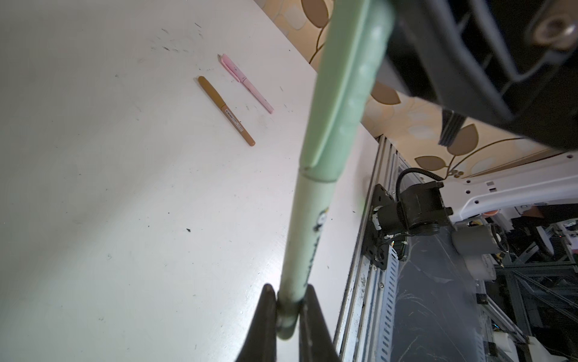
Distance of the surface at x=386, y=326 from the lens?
I'd estimate 38.5 centimetres.

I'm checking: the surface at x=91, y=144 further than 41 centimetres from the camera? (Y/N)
N.

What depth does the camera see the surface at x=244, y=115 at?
Its depth is about 37.8 centimetres.

